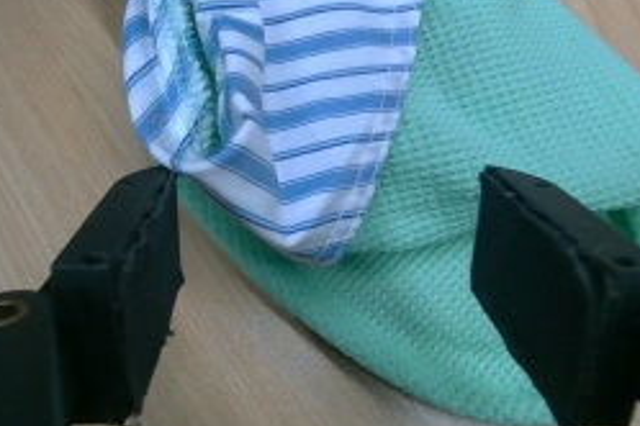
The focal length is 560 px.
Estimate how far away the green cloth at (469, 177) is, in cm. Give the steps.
Physical size ≈ 10.6 cm
Endpoints: (316, 330), (603, 44)
Size in the image = √((603 - 316)² + (330 - 44)²) = 405 px
Depth = focal length · physical size / size in the image = 560 · 10.6 / 405 = 14.7 cm
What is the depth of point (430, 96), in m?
0.14
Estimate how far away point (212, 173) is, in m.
0.12
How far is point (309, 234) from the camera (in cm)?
11.9
